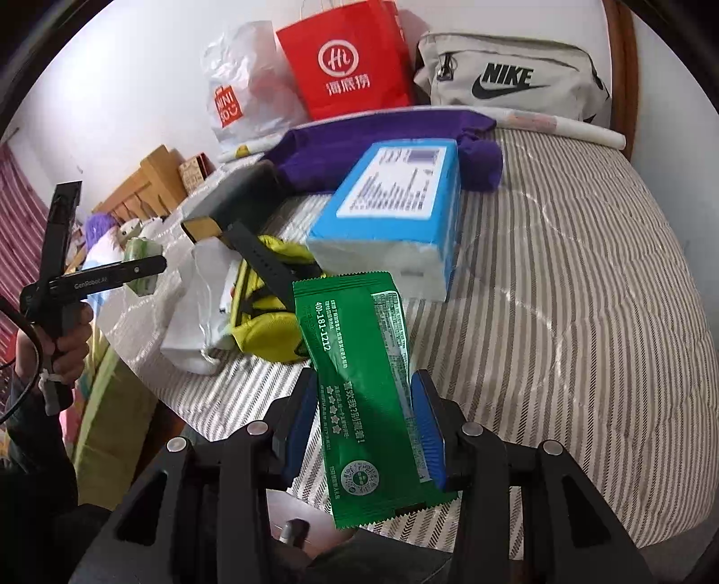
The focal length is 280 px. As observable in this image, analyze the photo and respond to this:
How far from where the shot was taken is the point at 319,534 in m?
0.569

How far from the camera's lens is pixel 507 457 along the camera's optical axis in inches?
2.46

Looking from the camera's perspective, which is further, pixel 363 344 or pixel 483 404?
pixel 483 404

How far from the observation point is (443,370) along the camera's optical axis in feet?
0.539

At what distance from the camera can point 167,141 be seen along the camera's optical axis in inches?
29.32

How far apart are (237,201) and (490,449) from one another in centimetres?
31.5

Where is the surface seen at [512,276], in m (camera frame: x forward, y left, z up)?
(0.189, -0.112, 0.023)

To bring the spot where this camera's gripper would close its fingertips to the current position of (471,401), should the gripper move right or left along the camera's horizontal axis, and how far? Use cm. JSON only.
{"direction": "right", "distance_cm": 6.2}

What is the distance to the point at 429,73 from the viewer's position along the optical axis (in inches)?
14.76

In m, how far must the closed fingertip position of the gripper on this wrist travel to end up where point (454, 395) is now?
0.060

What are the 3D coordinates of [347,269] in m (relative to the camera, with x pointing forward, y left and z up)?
(0.189, 0.012, 0.025)

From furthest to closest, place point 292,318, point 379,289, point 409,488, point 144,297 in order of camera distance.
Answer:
point 144,297 > point 292,318 > point 379,289 > point 409,488

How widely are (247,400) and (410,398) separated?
131 millimetres

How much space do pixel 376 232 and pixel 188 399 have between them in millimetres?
210

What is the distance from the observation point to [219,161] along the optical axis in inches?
22.82

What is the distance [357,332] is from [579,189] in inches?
12.16

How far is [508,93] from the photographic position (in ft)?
1.022

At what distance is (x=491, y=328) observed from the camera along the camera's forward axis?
0.171 metres

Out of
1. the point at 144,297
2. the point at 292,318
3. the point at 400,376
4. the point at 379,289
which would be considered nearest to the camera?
the point at 400,376

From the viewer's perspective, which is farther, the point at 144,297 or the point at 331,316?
the point at 144,297

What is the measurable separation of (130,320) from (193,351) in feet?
0.789

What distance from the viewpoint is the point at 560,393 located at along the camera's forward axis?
13.3cm

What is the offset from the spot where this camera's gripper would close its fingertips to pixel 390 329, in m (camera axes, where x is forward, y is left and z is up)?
(0.001, -0.011, 0.025)

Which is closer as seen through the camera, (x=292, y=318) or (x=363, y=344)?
(x=363, y=344)

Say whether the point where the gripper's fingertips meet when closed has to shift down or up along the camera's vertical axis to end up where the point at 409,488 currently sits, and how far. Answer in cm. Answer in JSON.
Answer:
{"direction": "down", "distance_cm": 3.7}

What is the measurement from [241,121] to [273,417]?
0.652m

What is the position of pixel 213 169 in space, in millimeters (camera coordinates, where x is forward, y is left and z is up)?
(838, 573, 515)
